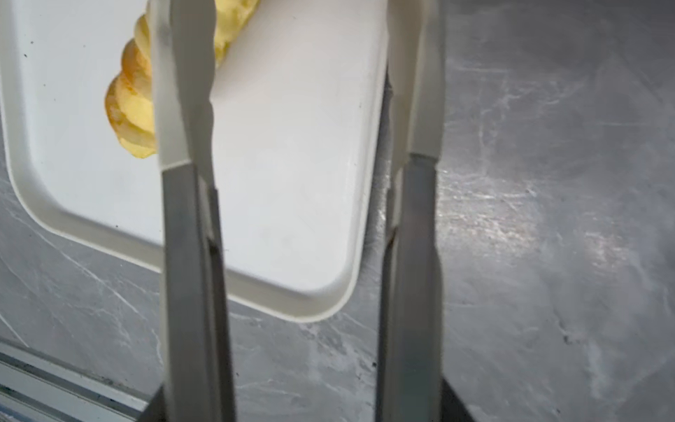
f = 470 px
[request] Can you tell how far the spot at pixel (650,377) is from the camera? I need it in cm.
[reply] 20.7 cm
[request] Work out how far the spot at pixel (84,40) is from the camera's viewpoint. I need it in cm.
[reply] 23.0 cm
[request] Tell me how far into the scene the spot at pixel (651,266) sits, measured from the camera. I need it in cm.
[reply] 19.0 cm
[request] Looking at this photo, would you say the spot at pixel (594,114) is nearer to the camera than the spot at pixel (637,361)? Reply YES or NO.
[reply] YES
